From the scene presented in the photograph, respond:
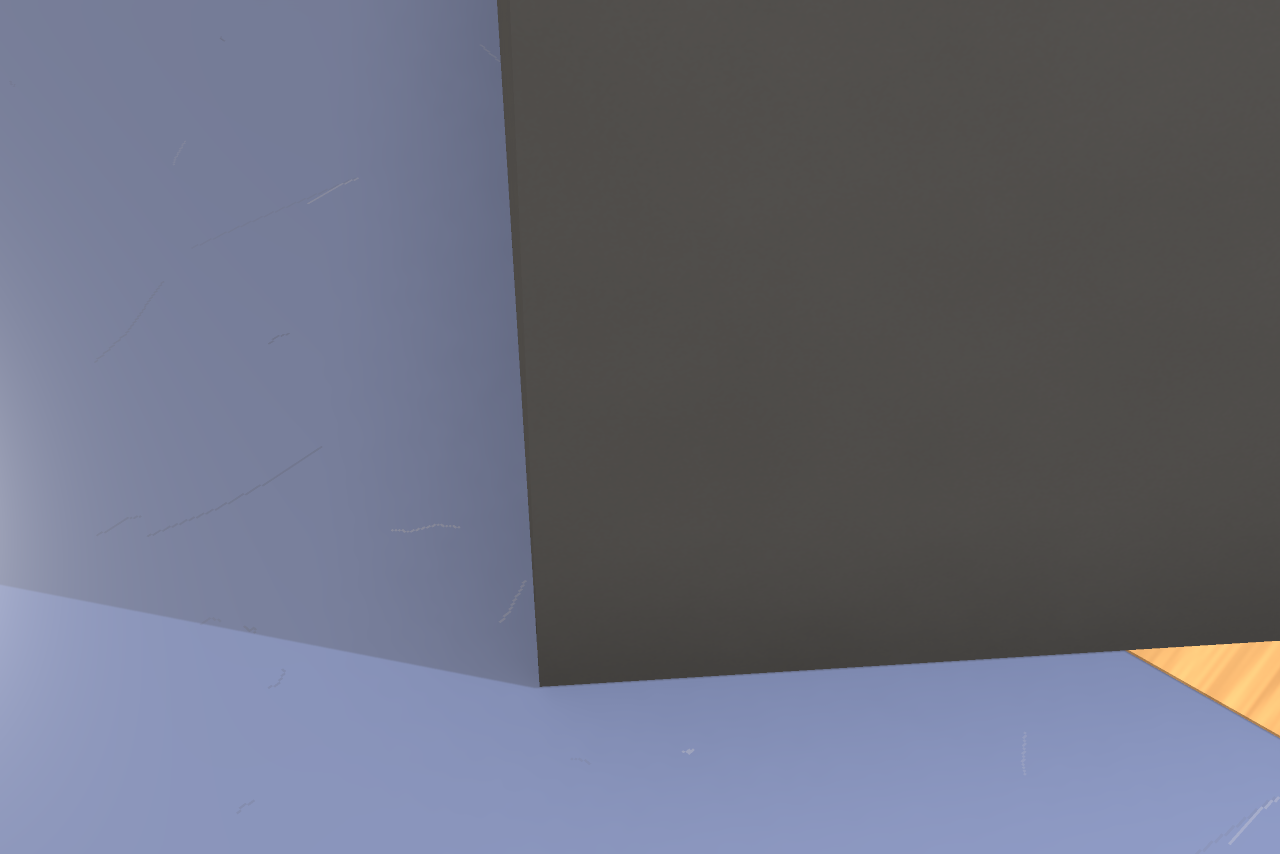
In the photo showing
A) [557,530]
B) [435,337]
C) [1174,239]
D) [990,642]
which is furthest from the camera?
[435,337]

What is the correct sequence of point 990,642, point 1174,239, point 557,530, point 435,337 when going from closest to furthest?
point 1174,239 < point 557,530 < point 990,642 < point 435,337

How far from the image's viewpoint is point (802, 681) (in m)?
0.347

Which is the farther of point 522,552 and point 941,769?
point 522,552

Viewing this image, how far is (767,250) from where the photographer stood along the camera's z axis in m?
0.280

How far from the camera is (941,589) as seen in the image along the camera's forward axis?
33.5 centimetres

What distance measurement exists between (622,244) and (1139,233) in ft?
0.238

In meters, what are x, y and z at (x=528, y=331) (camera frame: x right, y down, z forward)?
(-0.016, -0.014, 0.287)

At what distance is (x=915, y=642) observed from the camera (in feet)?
1.132

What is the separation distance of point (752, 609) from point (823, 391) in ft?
0.166

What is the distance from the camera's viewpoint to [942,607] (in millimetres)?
339

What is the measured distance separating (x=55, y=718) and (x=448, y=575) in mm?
72

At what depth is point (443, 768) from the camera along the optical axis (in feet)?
1.095

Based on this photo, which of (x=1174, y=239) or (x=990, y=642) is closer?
(x=1174, y=239)

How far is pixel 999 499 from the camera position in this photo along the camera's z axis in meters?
0.321

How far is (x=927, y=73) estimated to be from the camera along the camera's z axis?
0.261 m

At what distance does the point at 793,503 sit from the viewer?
0.317m

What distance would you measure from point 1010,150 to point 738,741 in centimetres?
11.7

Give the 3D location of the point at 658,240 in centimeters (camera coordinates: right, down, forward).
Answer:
(0.3, -2.6, 27.7)

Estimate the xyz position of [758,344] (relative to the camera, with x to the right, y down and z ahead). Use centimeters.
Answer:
(1.7, -1.2, 29.2)

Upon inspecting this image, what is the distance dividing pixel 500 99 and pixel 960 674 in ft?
0.612

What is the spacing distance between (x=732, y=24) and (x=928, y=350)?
0.066 m
